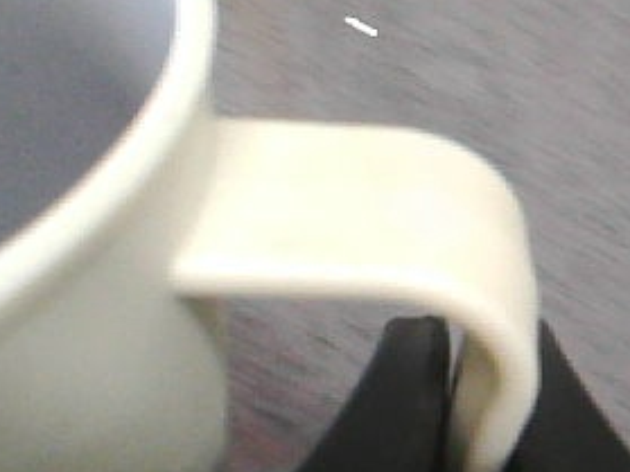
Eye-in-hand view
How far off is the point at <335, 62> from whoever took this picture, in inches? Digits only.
12.4

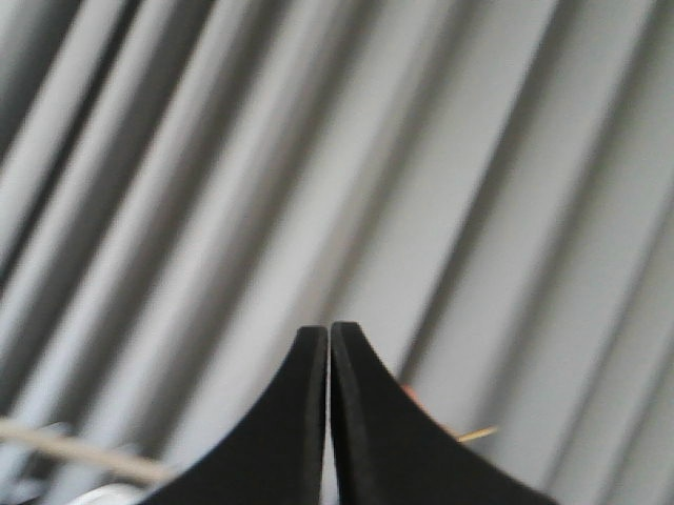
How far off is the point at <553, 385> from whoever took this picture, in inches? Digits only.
30.9

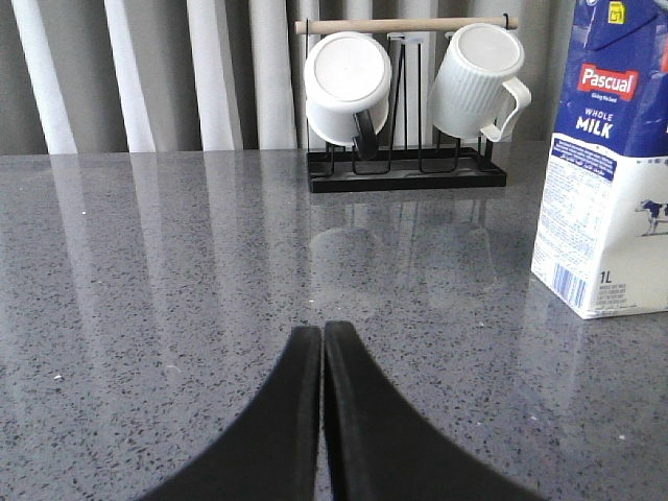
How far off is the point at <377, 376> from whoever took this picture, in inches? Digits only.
3.4

